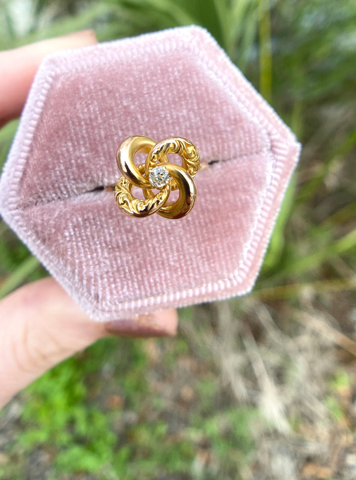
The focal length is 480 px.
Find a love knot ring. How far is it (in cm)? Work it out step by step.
Position in the image: (157, 176)
Edges: (114, 195), (199, 158)
Size in the image = √((199 − 114)² + (195 − 158)²) = 93 px
Real size ≈ 1.4 cm
Depth = focal length × real size / size in the image = 480 × 1.4 / 93 = 7.2 cm
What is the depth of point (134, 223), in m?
0.084
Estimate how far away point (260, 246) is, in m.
0.092
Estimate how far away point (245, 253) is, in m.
0.091
